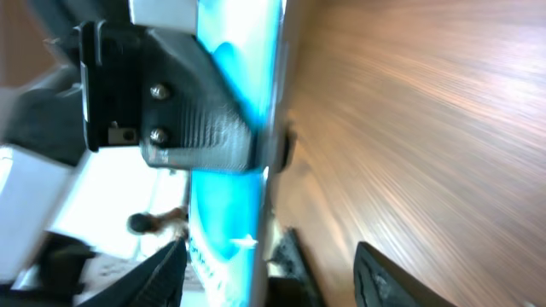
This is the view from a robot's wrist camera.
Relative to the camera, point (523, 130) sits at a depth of 10 inches.
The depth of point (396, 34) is 18 inches.
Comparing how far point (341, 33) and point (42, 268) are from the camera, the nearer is point (42, 268).
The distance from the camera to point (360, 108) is 20 inches.
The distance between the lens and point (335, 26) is 26 inches.
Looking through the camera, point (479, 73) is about 12 inches away.
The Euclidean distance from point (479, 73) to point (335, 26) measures 16 inches.
